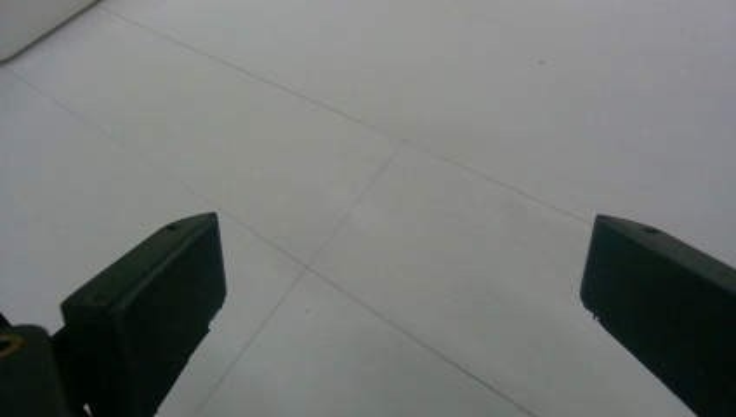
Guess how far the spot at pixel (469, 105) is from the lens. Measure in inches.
Estimated at 9.1 in.
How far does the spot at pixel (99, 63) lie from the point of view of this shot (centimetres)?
I'd estimate 30.1 cm.
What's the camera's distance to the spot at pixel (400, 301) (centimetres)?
Roughly 17.9 cm from the viewpoint.
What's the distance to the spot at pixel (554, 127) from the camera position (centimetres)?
Estimated at 21.6 cm.
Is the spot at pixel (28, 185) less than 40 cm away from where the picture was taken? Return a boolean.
true
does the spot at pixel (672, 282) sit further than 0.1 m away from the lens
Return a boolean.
false
